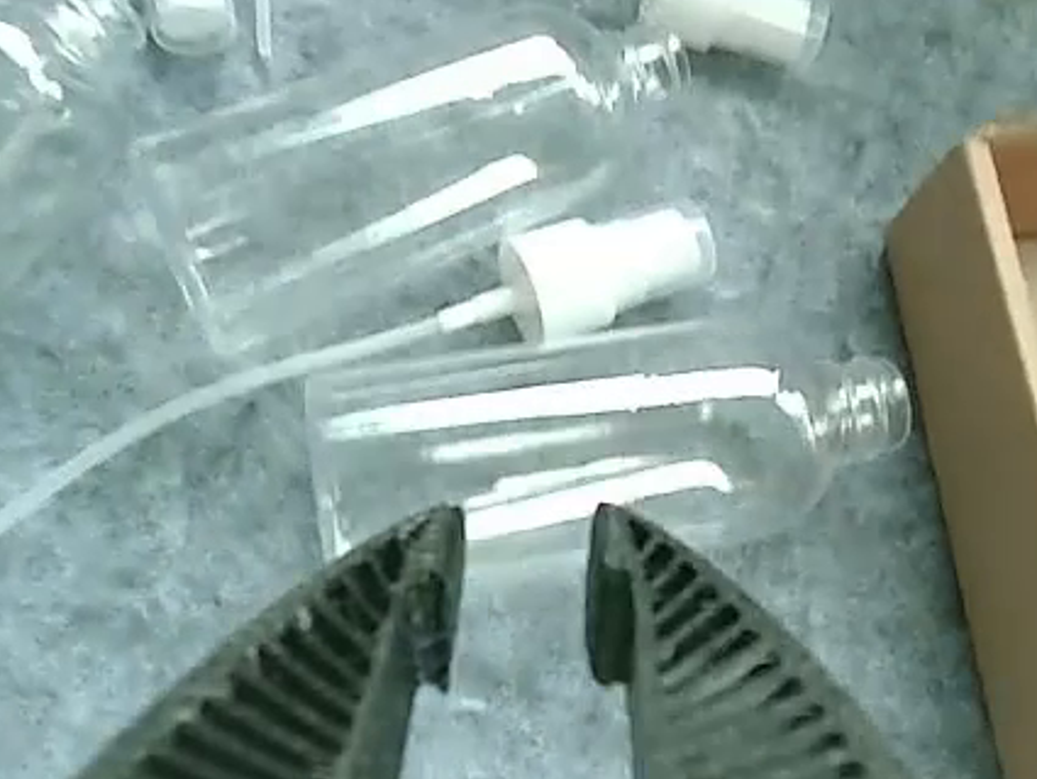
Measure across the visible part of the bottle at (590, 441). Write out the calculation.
Actual size ≈ 12.5 cm
Endpoints: (314, 465), (909, 414)
Size in pixels = √((909 - 314)² + (465 - 414)²) = 597 px
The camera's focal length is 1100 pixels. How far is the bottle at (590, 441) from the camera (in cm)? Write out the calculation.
Depth = focal length × actual size / size in pixels = 1100 × 12.5 / 597 = 23.0 cm
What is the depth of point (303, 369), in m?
0.220
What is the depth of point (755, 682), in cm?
9.9
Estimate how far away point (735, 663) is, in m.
0.101
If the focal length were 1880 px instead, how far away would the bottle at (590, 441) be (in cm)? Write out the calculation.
Depth = focal length × actual size / size in pixels = 1880 × 12.5 / 597 = 39.4 cm
